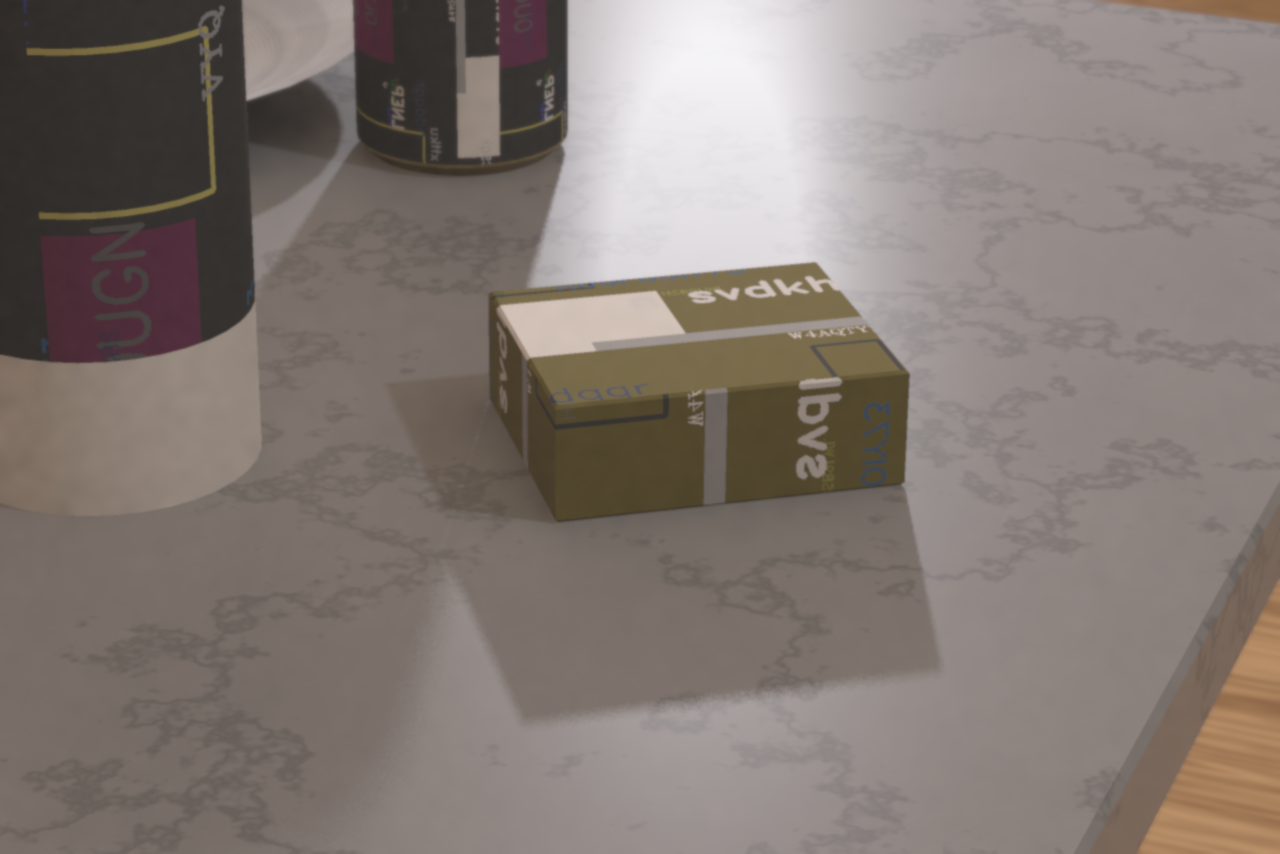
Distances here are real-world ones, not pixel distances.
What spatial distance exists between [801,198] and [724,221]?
0.031 m

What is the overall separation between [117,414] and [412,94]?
0.239 meters

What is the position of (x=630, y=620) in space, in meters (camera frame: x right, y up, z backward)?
(-0.002, -0.044, -0.725)

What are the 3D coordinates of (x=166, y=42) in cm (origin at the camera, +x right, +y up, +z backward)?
(-10.7, 8.7, -73.0)

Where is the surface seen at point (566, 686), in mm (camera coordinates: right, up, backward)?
(-16, -56, -698)

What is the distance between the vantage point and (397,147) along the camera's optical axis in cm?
98.2

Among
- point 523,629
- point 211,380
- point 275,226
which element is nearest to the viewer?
point 523,629

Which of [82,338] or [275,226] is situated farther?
[275,226]

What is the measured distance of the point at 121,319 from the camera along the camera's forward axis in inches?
29.56

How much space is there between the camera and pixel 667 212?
0.958 metres

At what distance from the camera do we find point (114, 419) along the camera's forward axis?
761 millimetres

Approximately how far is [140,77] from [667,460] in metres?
0.153

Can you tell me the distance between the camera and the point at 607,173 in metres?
0.988

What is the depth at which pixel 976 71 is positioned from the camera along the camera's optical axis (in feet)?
3.543

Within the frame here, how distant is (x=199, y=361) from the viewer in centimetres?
76.7

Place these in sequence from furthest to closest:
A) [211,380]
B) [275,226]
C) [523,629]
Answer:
[275,226] → [211,380] → [523,629]

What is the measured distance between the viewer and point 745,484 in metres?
0.778

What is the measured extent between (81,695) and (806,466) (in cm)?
18.9

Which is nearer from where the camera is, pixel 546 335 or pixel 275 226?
pixel 546 335

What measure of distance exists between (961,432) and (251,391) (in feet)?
0.589

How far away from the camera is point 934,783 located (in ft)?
2.172

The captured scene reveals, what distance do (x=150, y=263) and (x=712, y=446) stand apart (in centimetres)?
14.0
